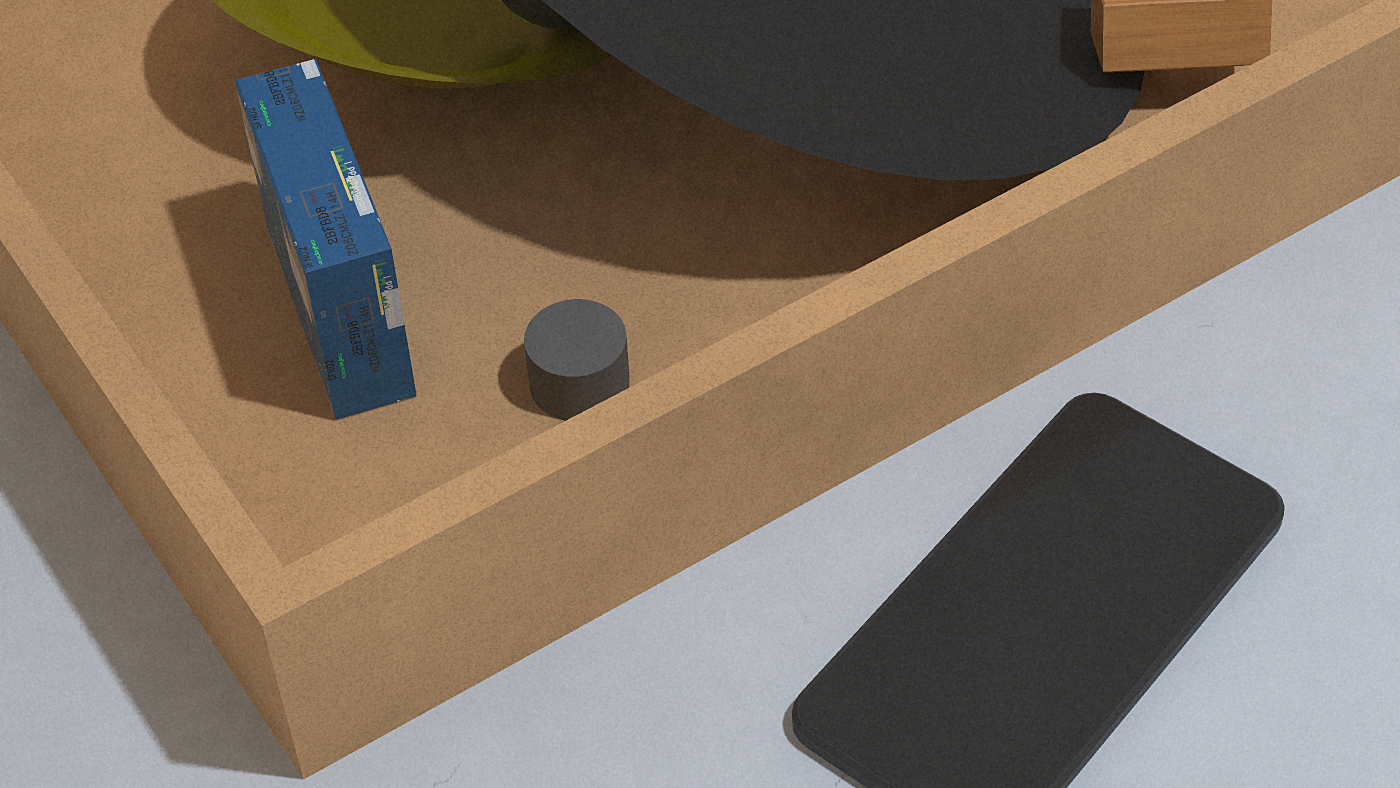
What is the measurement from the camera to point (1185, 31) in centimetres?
86.7

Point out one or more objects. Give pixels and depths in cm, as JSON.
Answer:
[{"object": "box", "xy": [327, 238], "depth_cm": 77.3}]

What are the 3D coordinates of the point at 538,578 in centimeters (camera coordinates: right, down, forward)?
(-4.5, 5.1, 74.1)

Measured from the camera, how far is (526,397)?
2.697 ft

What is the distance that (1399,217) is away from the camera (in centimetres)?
86.5

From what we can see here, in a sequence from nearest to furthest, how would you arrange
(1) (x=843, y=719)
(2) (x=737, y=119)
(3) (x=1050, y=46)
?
(1) (x=843, y=719), (2) (x=737, y=119), (3) (x=1050, y=46)

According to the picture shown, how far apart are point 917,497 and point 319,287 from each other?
18.8cm

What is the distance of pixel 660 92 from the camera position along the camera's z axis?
0.91 meters

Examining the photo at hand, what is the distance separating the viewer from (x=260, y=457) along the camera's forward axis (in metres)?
0.81

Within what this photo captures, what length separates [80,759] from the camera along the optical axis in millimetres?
746

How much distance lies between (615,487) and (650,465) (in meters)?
0.01

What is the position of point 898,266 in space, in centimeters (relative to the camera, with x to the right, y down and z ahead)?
(5.6, -3.6, 75.6)

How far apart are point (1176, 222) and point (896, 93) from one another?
0.10 meters

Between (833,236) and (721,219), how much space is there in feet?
0.12

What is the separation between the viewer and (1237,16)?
86.4cm

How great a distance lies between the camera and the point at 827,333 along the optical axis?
0.74 metres

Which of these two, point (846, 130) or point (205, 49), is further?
point (205, 49)

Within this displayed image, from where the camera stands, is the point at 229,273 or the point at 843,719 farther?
the point at 229,273
